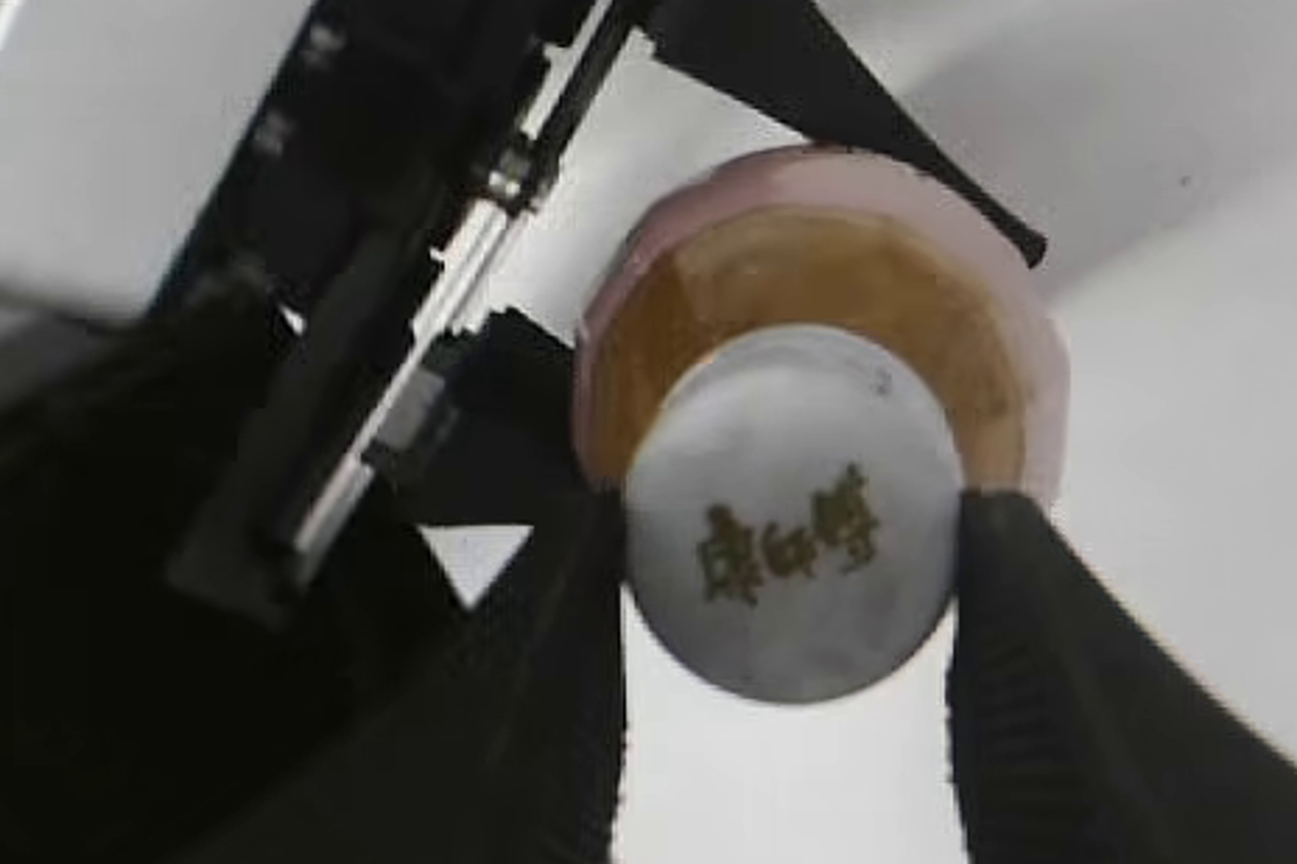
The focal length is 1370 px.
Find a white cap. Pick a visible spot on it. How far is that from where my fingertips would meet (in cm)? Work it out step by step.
Where the fingertips would meet: at (795, 600), depth: about 12.1 cm
White cap: at (792, 490), depth: about 10.9 cm
Forward = object depth - fingertip depth = 10.9 - 12.1 = -1.2 cm
Right of the fingertips: about 0.0 cm
Down from the fingertips: about -1.1 cm
Straight-line distance = sqrt(forward^2 + right^2 + down^2) = sqrt((-1.2)^2 + 0.0^2 + (-1.1)^2) = 1.6 cm
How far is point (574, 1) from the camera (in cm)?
18.9
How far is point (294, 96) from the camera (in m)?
0.163
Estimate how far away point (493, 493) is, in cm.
19.9
